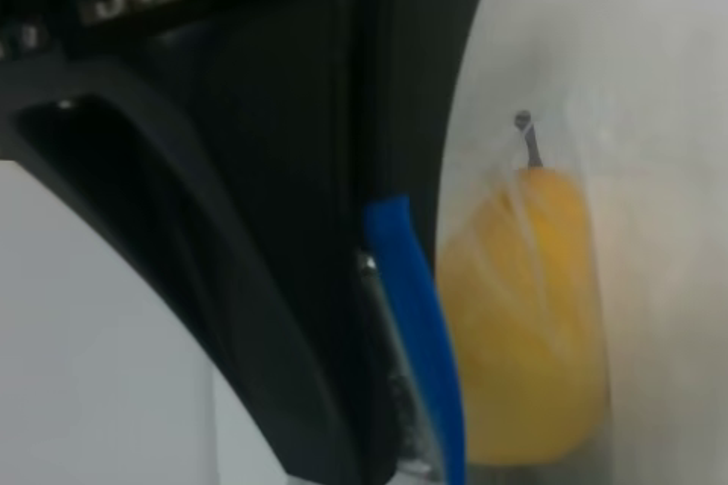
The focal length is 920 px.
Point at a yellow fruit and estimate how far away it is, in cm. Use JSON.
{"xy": [528, 335], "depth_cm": 23.6}
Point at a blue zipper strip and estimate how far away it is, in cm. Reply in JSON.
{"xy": [423, 367], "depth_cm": 11.8}
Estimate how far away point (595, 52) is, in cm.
26.5
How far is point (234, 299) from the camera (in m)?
0.122
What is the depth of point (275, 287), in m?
0.106
